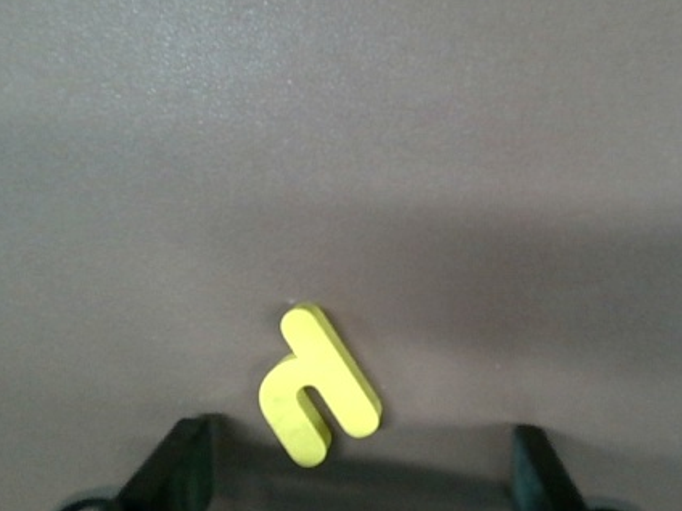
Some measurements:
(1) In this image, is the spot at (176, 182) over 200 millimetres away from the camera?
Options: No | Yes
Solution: No
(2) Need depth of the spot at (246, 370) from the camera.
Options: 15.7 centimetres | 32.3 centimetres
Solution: 15.7 centimetres
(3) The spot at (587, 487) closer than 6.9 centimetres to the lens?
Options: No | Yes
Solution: No
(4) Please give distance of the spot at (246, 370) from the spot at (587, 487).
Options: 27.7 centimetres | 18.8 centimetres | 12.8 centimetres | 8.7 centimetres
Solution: 8.7 centimetres
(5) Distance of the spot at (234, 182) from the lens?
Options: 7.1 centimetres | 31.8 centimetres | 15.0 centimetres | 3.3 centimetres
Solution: 15.0 centimetres
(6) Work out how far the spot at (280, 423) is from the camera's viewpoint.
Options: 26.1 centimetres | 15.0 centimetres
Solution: 15.0 centimetres
